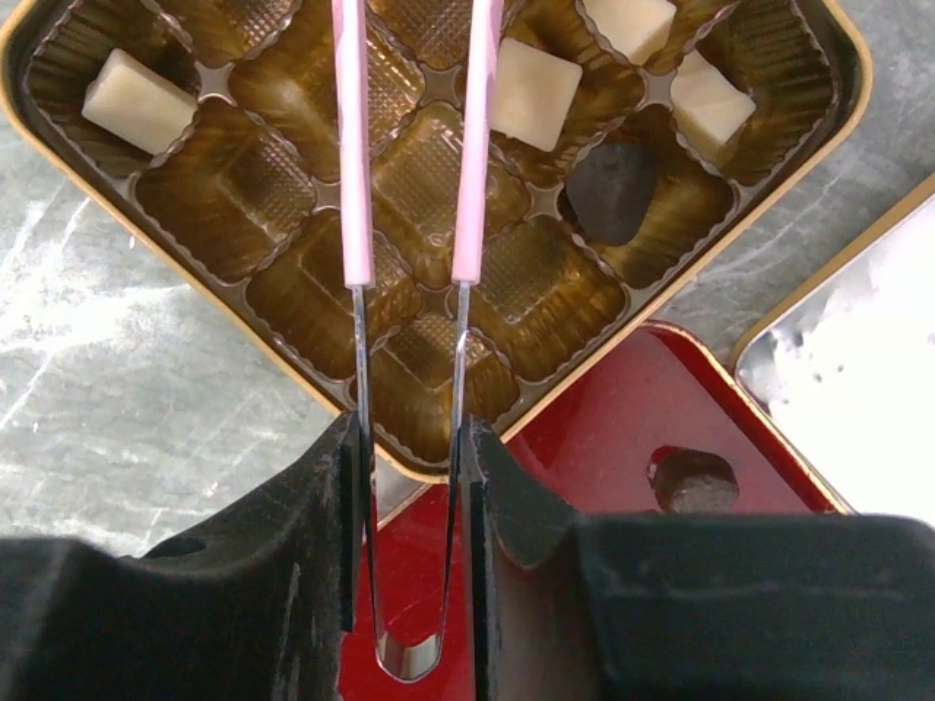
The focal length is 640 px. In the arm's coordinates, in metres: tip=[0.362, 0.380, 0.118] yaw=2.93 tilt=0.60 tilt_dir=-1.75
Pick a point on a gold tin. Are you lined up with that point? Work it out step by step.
Gold tin: at (230, 203)
Going straight down, the gripper lands at: (432, 332)
Error right in the picture ≈ -0.071 m
Error up in the picture ≈ 0.048 m
Picture right, in the arm's axes = (cos(yaw), sin(yaw)) = (cos(2.93), sin(2.93)) = (-0.978, 0.210)
Picture up, in the arm's axes = (-sin(yaw), cos(yaw)) = (-0.210, -0.978)
Move = error right * picture right + error up * picture up = -0.071 * (-0.978, 0.210) + 0.048 * (-0.210, -0.978) = (0.059, -0.062) m
Target = tip + move = (0.362, 0.380) + (0.059, -0.062) = (0.421, 0.318) m
Distance to move = sqrt(0.059^2 + (-0.062)^2) = 0.086 m
Lined up (within 0.02 m)? 0.086 >= 0.02, so no
